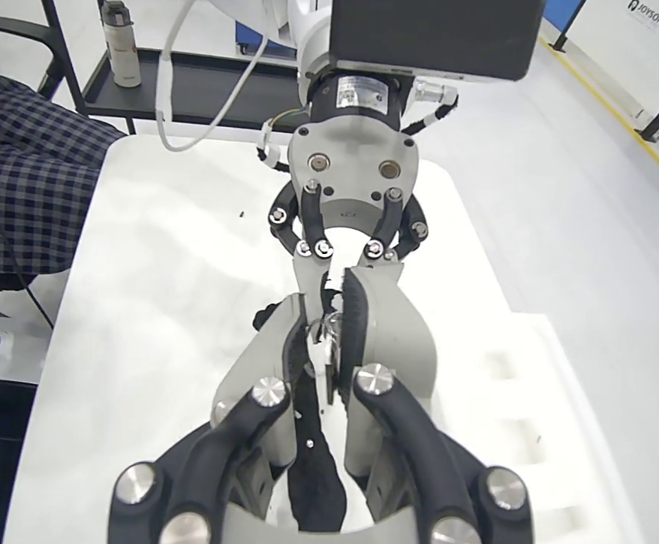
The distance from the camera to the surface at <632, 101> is 297.1 centimetres.
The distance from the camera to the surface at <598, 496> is 35.6 centimetres.
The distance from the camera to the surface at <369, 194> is 19.7 centimetres.
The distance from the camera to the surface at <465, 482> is 6.9 centimetres.
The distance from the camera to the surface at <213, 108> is 104.9 centimetres.
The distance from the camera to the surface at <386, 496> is 7.7 centimetres.
